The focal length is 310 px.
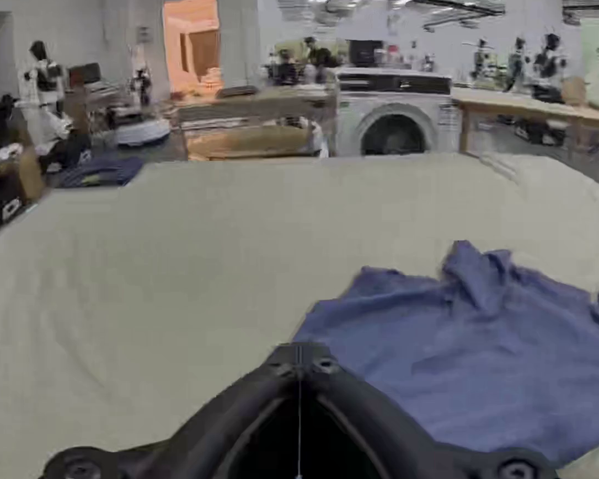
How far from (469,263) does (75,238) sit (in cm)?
79.7

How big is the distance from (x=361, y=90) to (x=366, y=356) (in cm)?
129.4

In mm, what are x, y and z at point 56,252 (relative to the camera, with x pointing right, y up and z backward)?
(-528, -42, -554)

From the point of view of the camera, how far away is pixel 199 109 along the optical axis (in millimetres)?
1442

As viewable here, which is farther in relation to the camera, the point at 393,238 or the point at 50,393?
the point at 393,238

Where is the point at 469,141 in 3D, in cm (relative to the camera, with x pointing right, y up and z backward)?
(93.5, 51.5, -149.8)

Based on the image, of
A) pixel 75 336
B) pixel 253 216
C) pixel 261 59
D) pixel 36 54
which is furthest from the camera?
pixel 261 59

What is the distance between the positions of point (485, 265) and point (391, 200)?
1.106 feet

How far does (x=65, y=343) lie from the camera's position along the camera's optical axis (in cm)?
36.4

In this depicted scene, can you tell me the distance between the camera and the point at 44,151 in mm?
2658

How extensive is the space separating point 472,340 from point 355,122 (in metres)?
1.267

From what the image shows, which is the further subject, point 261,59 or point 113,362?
point 261,59

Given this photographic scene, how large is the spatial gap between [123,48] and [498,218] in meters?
6.412

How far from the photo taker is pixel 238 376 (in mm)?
351

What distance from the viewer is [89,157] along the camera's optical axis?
312.5 centimetres

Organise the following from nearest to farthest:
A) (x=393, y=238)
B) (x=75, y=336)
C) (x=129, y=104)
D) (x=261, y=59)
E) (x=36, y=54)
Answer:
(x=75, y=336) → (x=393, y=238) → (x=36, y=54) → (x=129, y=104) → (x=261, y=59)

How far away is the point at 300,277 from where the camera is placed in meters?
0.510

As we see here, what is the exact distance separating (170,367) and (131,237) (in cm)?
36.4

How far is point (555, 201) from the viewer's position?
703 millimetres

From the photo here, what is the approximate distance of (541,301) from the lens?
0.378m

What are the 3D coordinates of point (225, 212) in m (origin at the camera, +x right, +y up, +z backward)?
(-0.172, 0.061, -0.713)

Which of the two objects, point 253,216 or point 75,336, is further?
point 253,216

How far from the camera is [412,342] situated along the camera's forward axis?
14.18 inches
